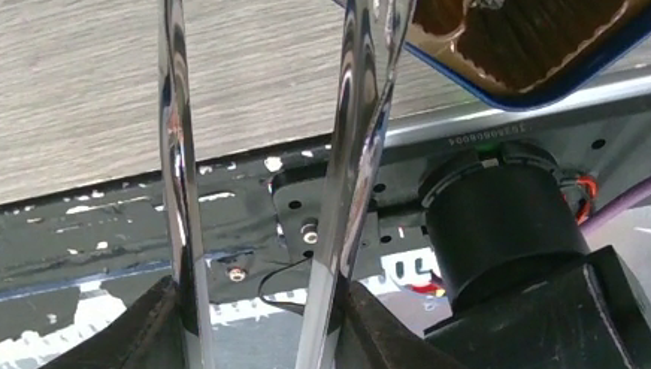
Prompt: Estimate the real-world distance between the spot at (288, 280) and the spot at (559, 230). I need it in cm.
Response: 14.8 centimetres

Prompt: The spot at (317, 47) or the spot at (203, 169): which one is farther away from the camera?
Response: the spot at (203, 169)

Prompt: From this vantage point, how far off is the spot at (288, 280)? I need it in cm.
Response: 35.6 centimetres

Prompt: How much distance separates the camera from the spot at (586, 208)? I need it in cm.
Response: 33.8 centimetres

Prompt: quick q: the spot at (559, 230) farther from cam than the spot at (21, 307)? (yes/no)
Response: no

Prompt: Checking: how far is the spot at (262, 365) from my camera right now? I need it in cm.
Response: 42.7 centimetres

